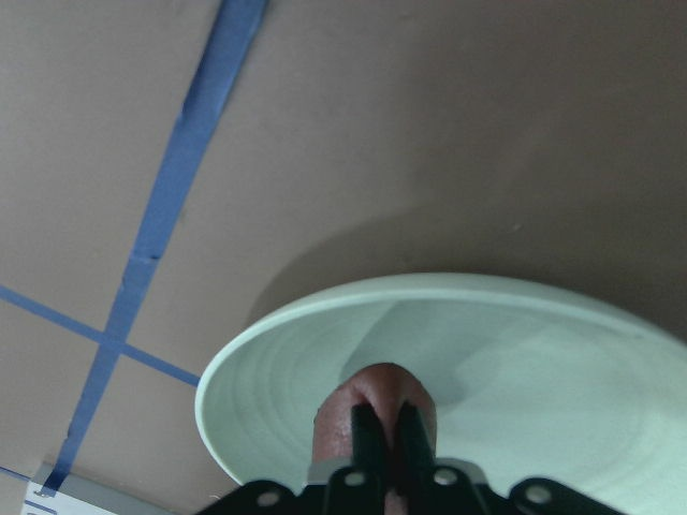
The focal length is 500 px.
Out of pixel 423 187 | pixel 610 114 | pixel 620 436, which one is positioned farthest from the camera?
pixel 620 436

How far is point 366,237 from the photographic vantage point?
148 millimetres

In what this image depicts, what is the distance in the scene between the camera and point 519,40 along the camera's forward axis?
0.342 feet

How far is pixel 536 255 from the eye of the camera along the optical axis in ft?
0.464

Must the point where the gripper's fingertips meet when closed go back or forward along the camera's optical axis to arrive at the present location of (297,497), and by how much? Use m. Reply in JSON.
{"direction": "back", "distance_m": 0.048}

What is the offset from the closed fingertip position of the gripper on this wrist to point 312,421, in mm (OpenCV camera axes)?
(-27, 13, 57)

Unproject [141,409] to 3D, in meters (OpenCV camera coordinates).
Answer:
(-0.105, 0.077, 0.252)

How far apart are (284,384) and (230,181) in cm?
8.9

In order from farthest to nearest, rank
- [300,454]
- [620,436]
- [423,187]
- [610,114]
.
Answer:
1. [300,454]
2. [620,436]
3. [423,187]
4. [610,114]

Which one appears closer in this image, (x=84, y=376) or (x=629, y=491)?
(x=629, y=491)

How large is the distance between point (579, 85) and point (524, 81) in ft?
0.038

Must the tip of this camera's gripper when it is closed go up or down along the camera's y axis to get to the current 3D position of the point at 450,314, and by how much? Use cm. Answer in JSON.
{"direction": "up", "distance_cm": 4.0}

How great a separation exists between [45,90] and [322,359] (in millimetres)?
122

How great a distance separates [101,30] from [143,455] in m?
0.249

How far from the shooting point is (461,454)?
217mm

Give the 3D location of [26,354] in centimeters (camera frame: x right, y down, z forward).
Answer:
(-15.3, 4.7, 23.5)

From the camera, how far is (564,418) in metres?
0.187

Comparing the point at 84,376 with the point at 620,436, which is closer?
the point at 620,436

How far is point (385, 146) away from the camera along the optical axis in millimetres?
127

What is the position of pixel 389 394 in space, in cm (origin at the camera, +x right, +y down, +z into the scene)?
(1.2, 4.0, 14.6)

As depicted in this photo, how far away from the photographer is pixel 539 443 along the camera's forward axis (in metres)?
0.201

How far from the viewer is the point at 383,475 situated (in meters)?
0.122

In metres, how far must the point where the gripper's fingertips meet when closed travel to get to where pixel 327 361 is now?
0.038

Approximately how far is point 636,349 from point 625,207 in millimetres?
52

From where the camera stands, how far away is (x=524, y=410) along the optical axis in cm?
18.7

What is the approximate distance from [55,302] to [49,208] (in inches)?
2.12

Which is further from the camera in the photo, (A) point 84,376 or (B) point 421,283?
(A) point 84,376
